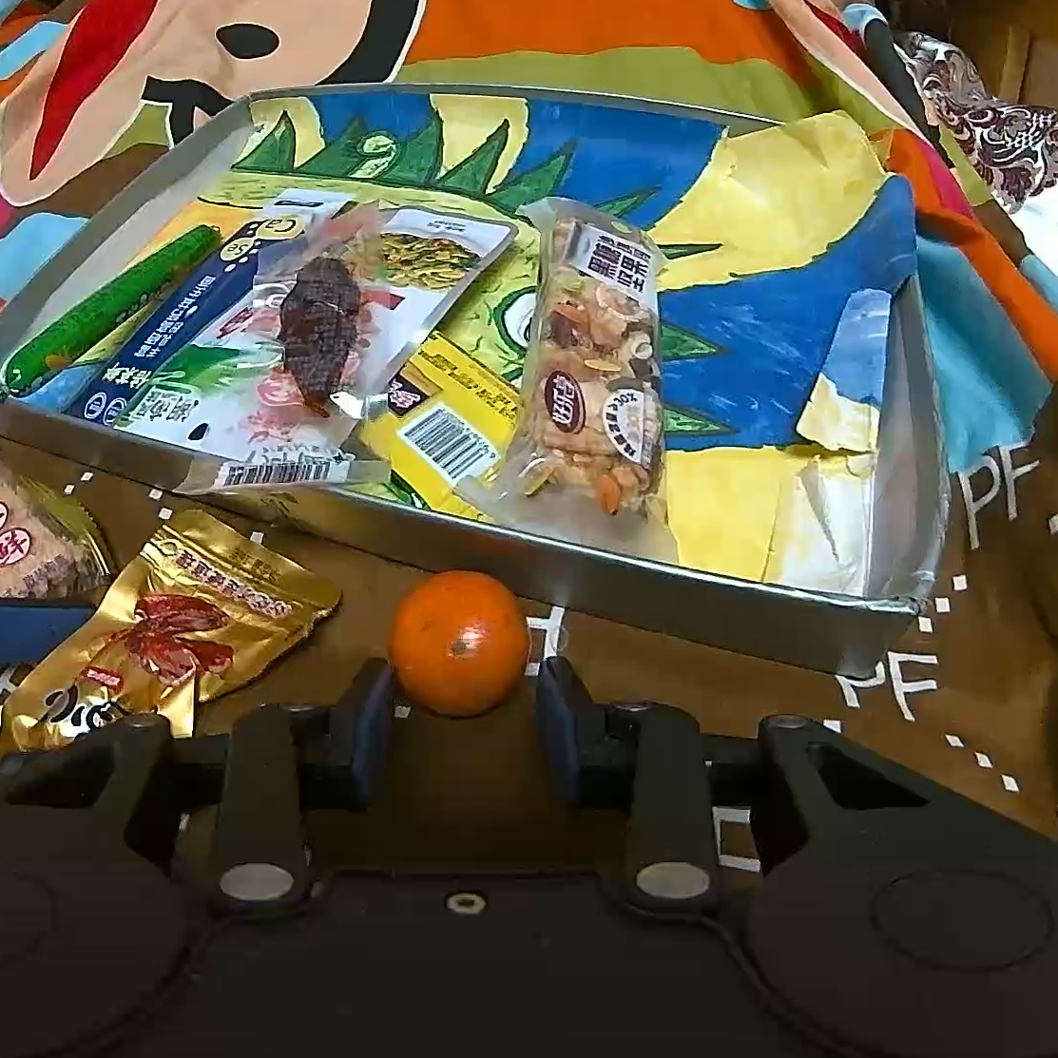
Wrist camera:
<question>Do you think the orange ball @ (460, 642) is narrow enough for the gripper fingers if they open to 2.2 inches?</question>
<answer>Yes.</answer>
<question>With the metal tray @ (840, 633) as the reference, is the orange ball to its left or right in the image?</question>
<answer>Left.</answer>
